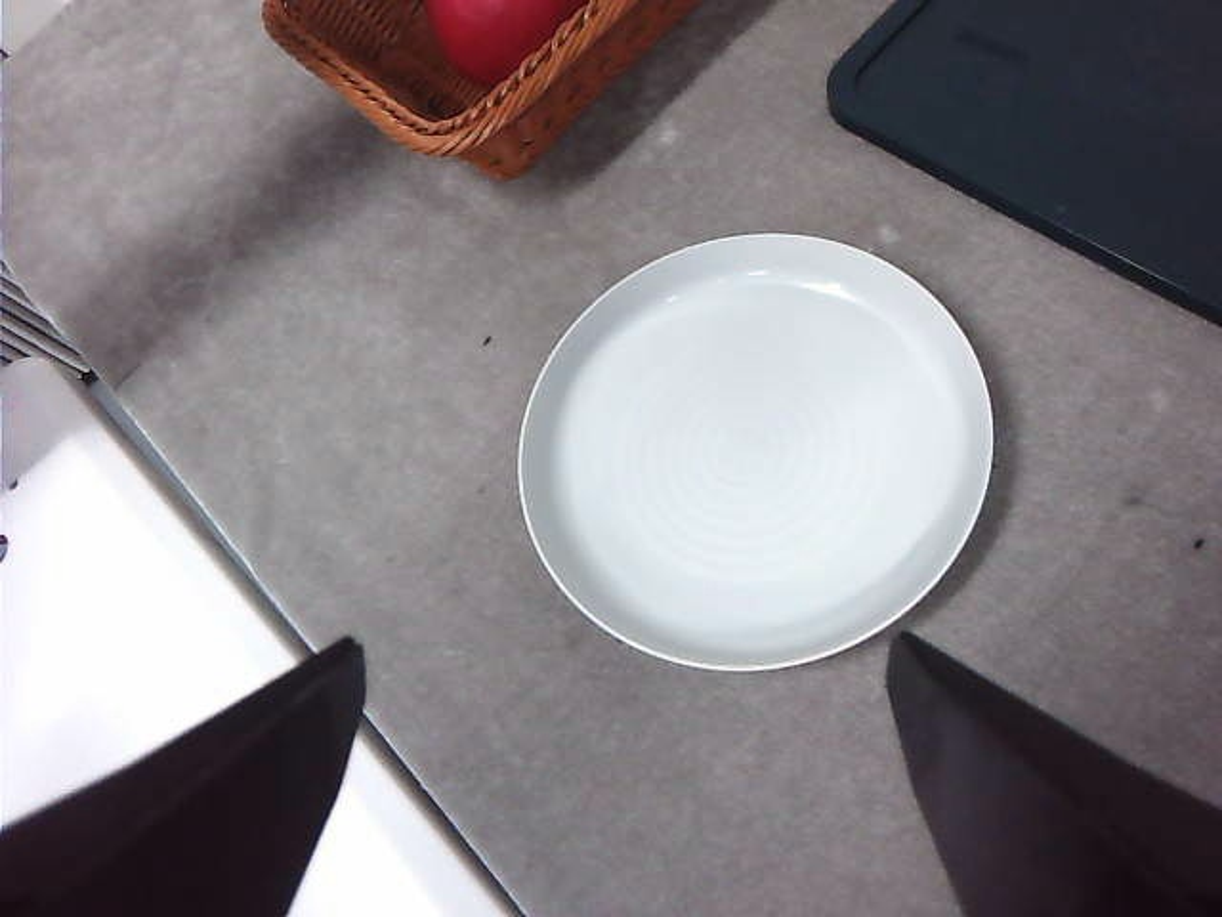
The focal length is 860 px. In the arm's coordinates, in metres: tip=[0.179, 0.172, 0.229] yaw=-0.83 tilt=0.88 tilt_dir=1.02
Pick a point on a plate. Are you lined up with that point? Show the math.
Plate: pixel (757, 444)
Where the gripper would land, going straight down: (808, 801)
Gap right in the picture ~ -0.008 m
Gap up in the picture ~ 0.135 m
Picture right, in the arm's axes = (cos(yaw), sin(yaw)) = (cos(-0.83), sin(-0.83)) = (0.675, -0.738)
Picture up, in the arm's axes = (-sin(yaw), cos(yaw)) = (0.738, 0.675)
Move = gap right * picture right + gap up * picture up = -0.008 * (0.675, -0.738) + 0.135 * (0.738, 0.675) = (0.094, 0.097) m
Target = tip + move = (0.179, 0.172) + (0.094, 0.097) = (0.273, 0.269) m
Length of the move = sqrt(0.094**2 + 0.097**2) = 0.135 m
Lined up (within 0.02 m)? 0.135 >= 0.02, so no
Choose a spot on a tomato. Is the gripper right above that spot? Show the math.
Tomato: pixel (485, 37)
Where the gripper would land, going straight down: (808, 801)
Gap right in the picture ~ -0.121 m
Gap up in the picture ~ 0.349 m
Picture right, in the arm's axes = (cos(yaw), sin(yaw)) = (cos(-0.83), sin(-0.83)) = (0.675, -0.738)
Picture up, in the arm's axes = (-sin(yaw), cos(yaw)) = (0.738, 0.675)
Move = gap right * picture right + gap up * picture up = -0.121 * (0.675, -0.738) + 0.349 * (0.738, 0.675) = (0.176, 0.325) m
Target = tip + move = (0.179, 0.172) + (0.176, 0.325) = (0.355, 0.497) m
Length of the move = sqrt(0.176**2 + 0.325**2) = 0.370 m
Lined up (within 0.02 m)? 0.370 >= 0.02, so no
